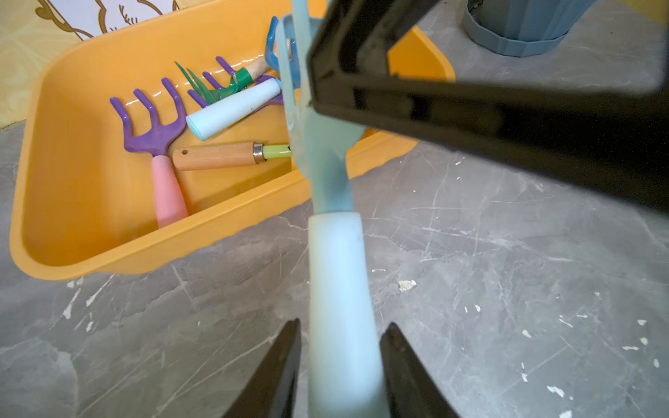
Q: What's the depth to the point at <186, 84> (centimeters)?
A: roughly 29.4cm
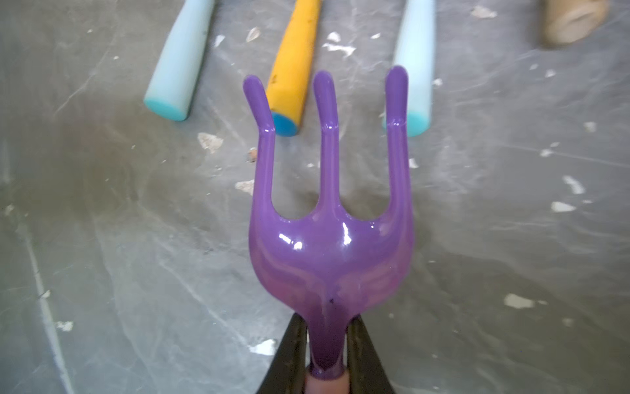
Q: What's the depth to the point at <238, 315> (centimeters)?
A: roughly 13.3cm
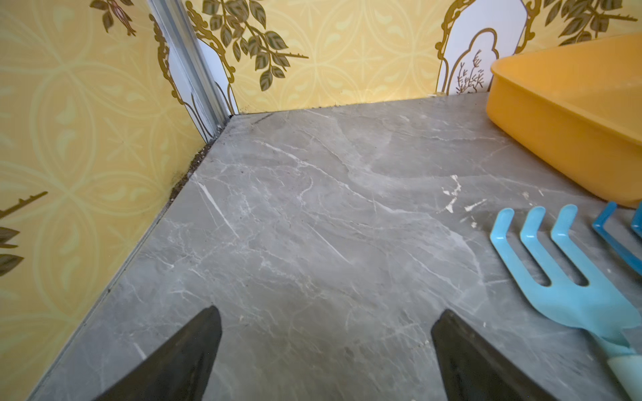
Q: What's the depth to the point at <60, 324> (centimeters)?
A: roughly 22.8cm
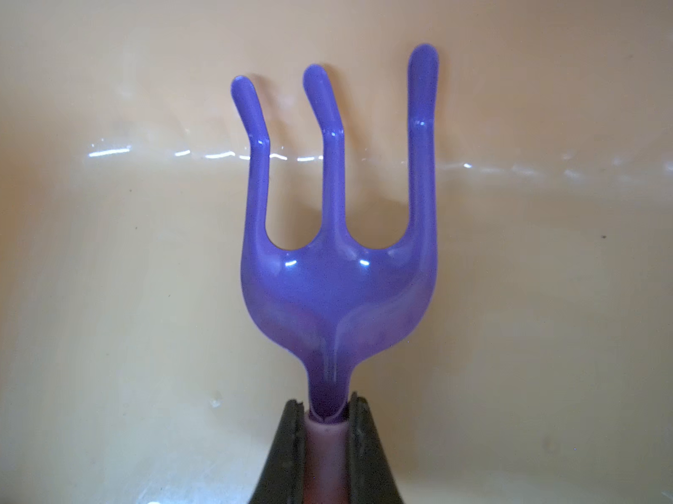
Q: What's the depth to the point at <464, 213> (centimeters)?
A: roughly 12.2cm
